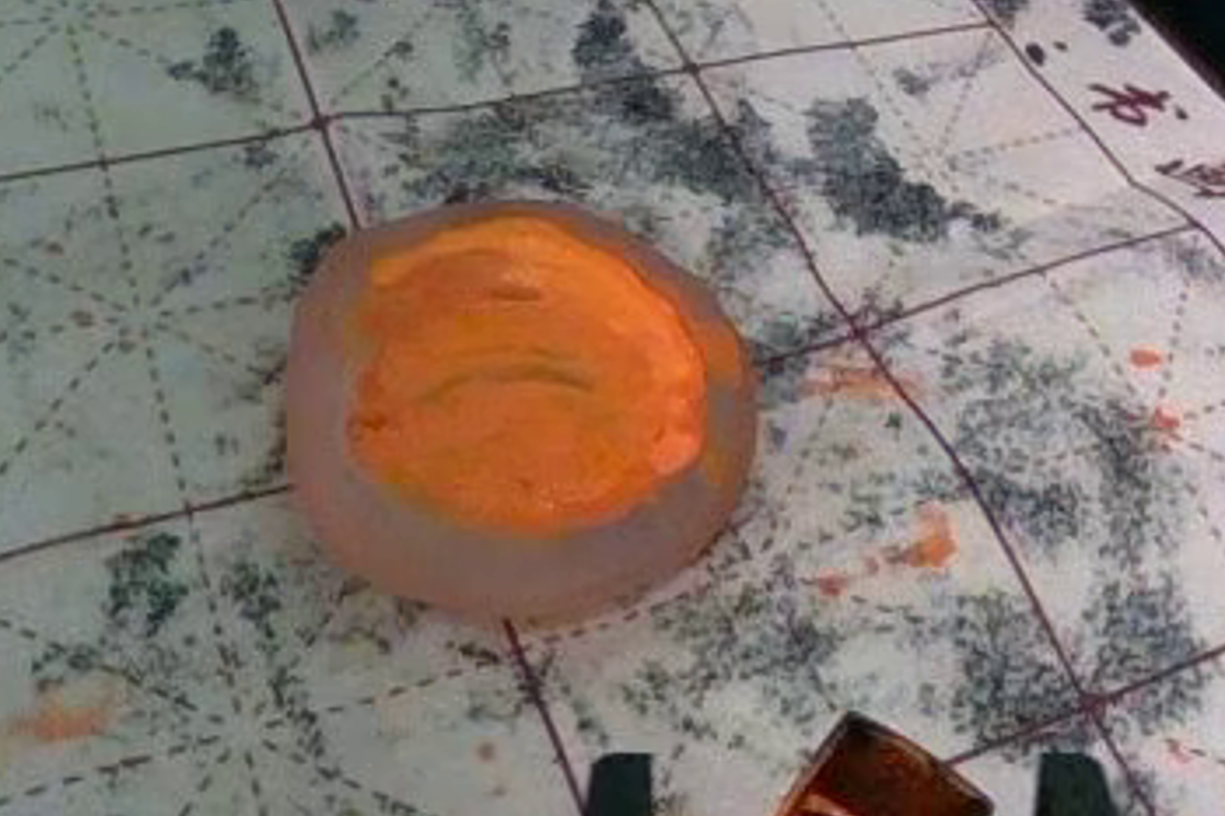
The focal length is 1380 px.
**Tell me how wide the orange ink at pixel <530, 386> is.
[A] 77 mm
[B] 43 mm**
A

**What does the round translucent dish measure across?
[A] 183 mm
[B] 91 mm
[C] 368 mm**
B

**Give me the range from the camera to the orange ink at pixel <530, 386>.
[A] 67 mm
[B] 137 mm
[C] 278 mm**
C

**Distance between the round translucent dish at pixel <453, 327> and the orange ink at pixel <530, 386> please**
22 mm

